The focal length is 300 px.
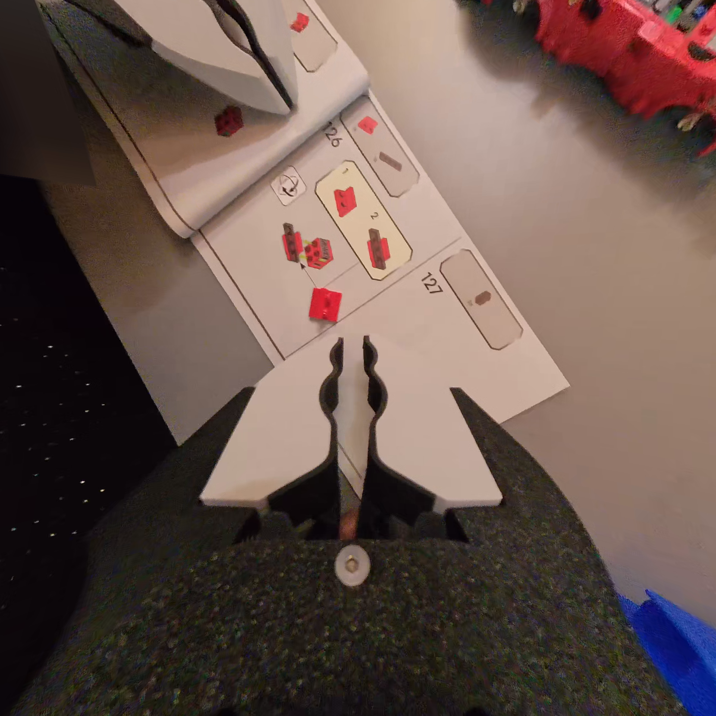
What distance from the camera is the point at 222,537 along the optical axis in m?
0.057

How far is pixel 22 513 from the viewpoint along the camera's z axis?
0.146m

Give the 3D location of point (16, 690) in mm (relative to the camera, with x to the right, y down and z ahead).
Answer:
(-150, 146, 132)

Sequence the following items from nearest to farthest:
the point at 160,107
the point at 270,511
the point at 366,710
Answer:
the point at 366,710
the point at 270,511
the point at 160,107

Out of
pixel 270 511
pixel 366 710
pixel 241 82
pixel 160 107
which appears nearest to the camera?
pixel 366 710

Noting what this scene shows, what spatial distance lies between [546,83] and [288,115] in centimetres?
12.4

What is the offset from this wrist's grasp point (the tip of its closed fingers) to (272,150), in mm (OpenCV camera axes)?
(-42, -96, 7)

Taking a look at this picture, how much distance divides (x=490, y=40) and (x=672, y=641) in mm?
265

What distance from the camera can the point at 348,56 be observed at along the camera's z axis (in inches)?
5.69

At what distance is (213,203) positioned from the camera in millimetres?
159

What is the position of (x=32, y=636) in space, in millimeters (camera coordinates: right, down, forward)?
(-151, 129, 140)

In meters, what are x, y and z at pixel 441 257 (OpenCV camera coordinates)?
(0.043, -0.052, 0.155)

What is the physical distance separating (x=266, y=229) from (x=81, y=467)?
0.552 feet

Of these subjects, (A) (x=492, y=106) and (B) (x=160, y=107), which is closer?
(A) (x=492, y=106)

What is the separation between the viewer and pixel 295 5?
6.01 inches

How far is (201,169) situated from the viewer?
0.515ft

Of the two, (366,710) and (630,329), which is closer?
(366,710)

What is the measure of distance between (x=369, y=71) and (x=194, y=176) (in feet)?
0.344

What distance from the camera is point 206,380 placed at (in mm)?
183

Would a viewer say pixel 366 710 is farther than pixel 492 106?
No

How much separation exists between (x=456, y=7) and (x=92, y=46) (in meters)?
0.201

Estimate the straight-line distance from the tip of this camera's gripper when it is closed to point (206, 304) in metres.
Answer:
0.097

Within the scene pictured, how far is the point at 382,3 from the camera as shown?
5.88 inches

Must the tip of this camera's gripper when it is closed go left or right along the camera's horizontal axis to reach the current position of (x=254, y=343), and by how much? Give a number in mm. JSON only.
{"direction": "left", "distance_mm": 59}

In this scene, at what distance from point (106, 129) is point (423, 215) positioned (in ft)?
0.637

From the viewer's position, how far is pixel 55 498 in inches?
6.17

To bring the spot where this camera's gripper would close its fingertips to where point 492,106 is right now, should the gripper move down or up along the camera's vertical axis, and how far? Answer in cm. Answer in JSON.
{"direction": "up", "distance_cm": 11.3}
